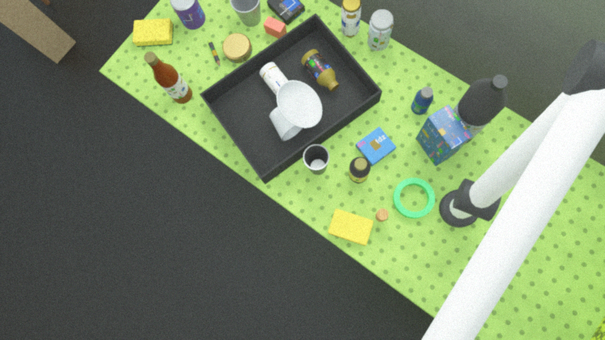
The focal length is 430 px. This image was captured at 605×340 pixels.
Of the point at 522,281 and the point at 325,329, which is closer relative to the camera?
the point at 522,281

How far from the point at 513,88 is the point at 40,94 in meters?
2.277

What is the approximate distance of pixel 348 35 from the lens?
1260mm

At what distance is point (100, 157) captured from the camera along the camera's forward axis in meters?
2.195

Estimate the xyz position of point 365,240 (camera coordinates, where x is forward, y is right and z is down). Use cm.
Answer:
(110.8, 16.2, 18.1)

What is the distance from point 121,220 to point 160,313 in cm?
49.1

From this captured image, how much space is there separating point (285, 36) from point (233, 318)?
1321 mm

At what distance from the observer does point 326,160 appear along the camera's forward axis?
3.754 feet

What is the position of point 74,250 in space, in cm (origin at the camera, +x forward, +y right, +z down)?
(209.5, -110.8, 39.2)

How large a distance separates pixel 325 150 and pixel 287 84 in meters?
0.211

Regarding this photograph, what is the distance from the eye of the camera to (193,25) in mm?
1297

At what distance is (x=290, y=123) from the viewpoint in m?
1.149

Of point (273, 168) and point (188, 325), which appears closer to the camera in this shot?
point (273, 168)

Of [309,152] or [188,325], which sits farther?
[188,325]

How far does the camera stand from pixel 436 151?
1.096 m

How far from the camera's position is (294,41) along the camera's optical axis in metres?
1.264

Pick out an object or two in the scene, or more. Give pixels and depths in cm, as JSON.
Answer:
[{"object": "cylinder", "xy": [381, 215], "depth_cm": 109.8}, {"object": "marker", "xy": [214, 52], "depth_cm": 128.2}, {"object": "sponge", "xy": [153, 32], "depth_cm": 129.2}]

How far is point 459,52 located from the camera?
4.599ft
